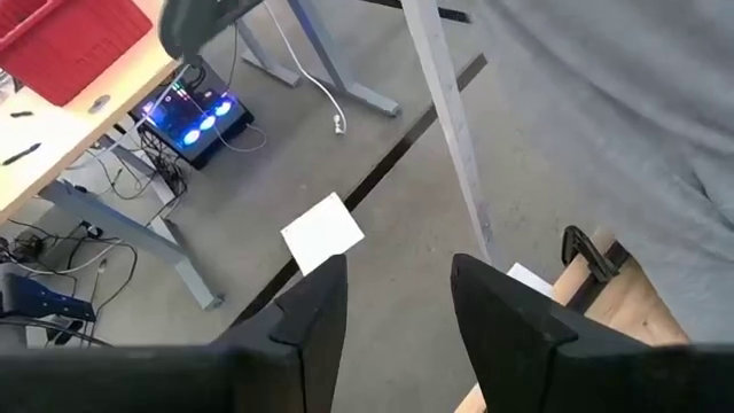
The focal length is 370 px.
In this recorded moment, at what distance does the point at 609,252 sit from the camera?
463 mm

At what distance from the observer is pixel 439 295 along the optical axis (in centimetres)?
131.3

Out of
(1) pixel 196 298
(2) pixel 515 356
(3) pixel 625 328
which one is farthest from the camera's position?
(1) pixel 196 298

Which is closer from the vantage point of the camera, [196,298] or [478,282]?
[478,282]

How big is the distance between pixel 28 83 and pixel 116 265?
1.244 meters

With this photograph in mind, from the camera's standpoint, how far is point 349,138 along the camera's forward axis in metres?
1.882

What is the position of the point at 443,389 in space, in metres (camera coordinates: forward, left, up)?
(1.162, -0.231, -0.565)

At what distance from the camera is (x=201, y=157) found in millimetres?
2205

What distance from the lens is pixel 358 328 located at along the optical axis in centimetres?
135.5

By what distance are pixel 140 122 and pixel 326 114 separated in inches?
38.55

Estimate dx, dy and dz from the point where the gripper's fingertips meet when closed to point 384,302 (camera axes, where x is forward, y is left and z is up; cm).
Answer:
(126.2, -4.5, -32.2)

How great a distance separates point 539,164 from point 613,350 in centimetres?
151.2

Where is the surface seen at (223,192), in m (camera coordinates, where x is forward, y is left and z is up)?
(2.040, 0.808, 0.097)

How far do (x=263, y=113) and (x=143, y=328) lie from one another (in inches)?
52.86

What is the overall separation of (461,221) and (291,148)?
3.409 feet

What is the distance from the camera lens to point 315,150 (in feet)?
6.331

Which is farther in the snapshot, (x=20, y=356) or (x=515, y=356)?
(x=515, y=356)

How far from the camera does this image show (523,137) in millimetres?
1508

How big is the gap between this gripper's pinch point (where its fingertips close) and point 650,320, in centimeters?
45.3

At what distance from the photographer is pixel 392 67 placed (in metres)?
2.044

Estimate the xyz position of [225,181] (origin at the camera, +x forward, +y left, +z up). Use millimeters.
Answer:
(2080, 811, 157)

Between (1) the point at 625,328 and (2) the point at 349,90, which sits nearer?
(1) the point at 625,328

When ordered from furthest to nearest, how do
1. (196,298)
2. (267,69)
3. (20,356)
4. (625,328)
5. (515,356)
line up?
1. (267,69)
2. (196,298)
3. (625,328)
4. (515,356)
5. (20,356)

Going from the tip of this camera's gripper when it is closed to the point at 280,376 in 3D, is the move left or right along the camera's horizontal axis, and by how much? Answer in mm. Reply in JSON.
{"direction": "left", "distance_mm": 22}

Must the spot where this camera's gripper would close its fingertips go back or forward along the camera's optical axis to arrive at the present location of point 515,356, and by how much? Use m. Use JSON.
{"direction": "back", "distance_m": 0.039}

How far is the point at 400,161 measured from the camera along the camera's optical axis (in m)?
1.687

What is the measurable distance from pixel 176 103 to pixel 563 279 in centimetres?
216.3
